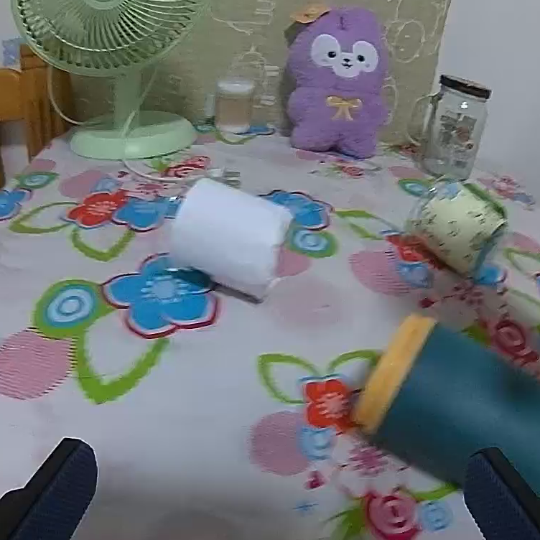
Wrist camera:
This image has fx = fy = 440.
Relative to the camera, the white paper roll seen at x=230, y=237 sits at a depth of 27 centimetres.
From the camera's viewpoint, the closer of the light green desk fan seen at x=115, y=25 and the dark lid seen at x=464, y=87 is the light green desk fan.
Measured across, the white paper roll seen at x=230, y=237 comes to 8 centimetres.
The purple plush toy seen at x=342, y=79 is at a depth of 51 centimetres.
The Euclidean distance from the purple plush toy seen at x=342, y=79 to the light green desk fan seen at x=115, y=25 measures 29 centimetres.
